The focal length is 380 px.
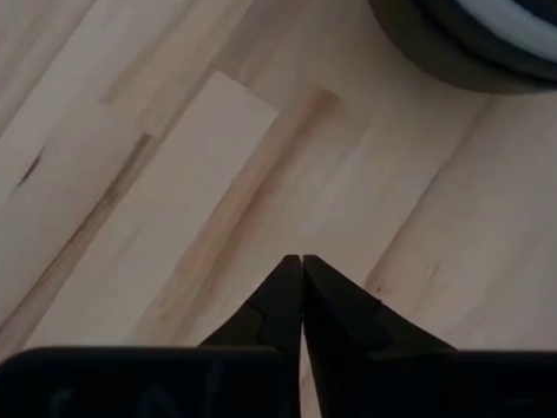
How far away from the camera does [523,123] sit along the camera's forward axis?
0.223 m

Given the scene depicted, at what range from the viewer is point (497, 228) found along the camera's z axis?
0.731 feet

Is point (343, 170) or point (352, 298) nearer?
point (352, 298)

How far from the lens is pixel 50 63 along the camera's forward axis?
0.637 ft

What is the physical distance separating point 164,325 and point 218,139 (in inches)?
4.08

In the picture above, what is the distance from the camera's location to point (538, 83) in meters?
0.148

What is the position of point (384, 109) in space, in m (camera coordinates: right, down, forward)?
(0.059, -0.056, 0.214)

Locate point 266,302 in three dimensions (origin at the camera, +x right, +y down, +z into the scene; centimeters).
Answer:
(-0.2, 1.8, 7.5)

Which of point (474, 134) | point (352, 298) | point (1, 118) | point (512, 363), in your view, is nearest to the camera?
point (512, 363)

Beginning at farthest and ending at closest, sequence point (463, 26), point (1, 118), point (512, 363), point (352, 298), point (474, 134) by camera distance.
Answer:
point (474, 134) > point (1, 118) > point (463, 26) > point (352, 298) > point (512, 363)

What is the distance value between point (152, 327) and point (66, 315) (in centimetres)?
4.5

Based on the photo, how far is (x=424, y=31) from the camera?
16.4cm

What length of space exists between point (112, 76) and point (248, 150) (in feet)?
0.264

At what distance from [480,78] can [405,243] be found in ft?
0.304

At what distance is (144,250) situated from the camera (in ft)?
0.661

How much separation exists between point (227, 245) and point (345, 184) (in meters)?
0.073

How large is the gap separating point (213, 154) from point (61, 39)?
0.318 ft

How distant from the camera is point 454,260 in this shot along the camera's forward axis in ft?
0.723

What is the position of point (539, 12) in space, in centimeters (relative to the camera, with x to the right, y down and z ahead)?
(8.6, -6.5, 12.6)

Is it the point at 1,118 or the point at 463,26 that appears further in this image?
the point at 1,118

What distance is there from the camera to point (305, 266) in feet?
0.322

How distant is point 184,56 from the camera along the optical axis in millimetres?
202
